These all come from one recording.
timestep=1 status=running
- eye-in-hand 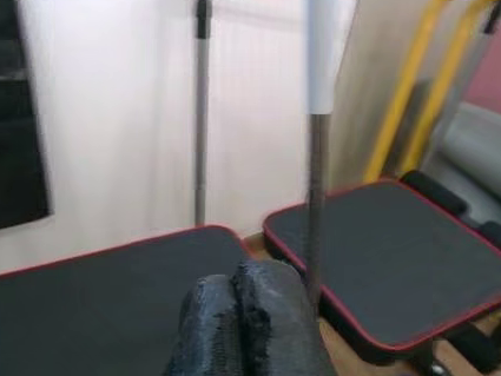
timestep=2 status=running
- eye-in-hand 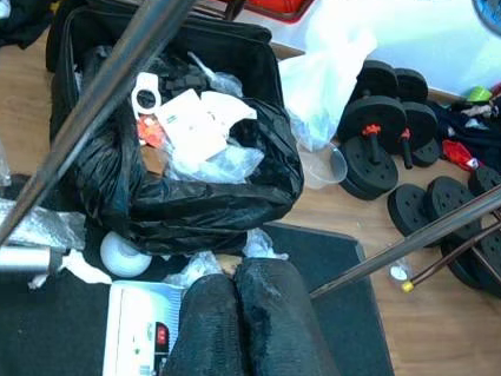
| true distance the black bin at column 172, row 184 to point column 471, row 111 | 130.4 centimeters. |
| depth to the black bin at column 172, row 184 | 83.6 centimeters. |
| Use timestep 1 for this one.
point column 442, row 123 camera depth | 118.5 centimeters. |
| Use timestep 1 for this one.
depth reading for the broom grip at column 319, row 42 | 35.9 centimeters. |
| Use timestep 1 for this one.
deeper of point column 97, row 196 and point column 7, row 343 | Point column 97, row 196. |
